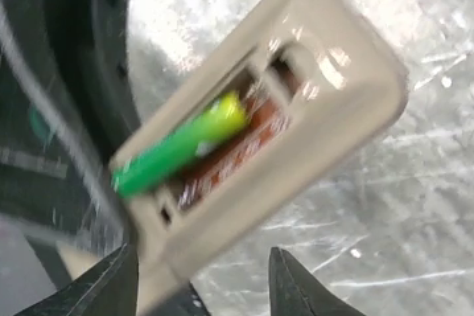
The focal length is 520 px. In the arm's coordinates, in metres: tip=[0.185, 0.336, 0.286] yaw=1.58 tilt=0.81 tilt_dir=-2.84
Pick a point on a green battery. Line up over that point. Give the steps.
Green battery: at (178, 144)
Spot straight below the gripper: (208, 254)
Offset right in the image ~ -0.008 m
Offset up in the image ~ 0.033 m
Image right, in the arm's axes = (cos(yaw), sin(yaw)) = (cos(1.58), sin(1.58)) = (-0.009, 1.000)
Image up, in the arm's axes = (-sin(yaw), cos(yaw)) = (-1.000, -0.009)
Move = offset right * image right + offset up * image up = -0.008 * (-0.009, 1.000) + 0.033 * (-1.000, -0.009) = (-0.033, -0.008) m
New position = tip + move = (0.185, 0.336) + (-0.033, -0.008) = (0.152, 0.328) m
Distance to move = sqrt((-0.033)**2 + (-0.008)**2) = 0.034 m
Lined up to begin with (within 0.02 m)? 0.034 >= 0.02, so no
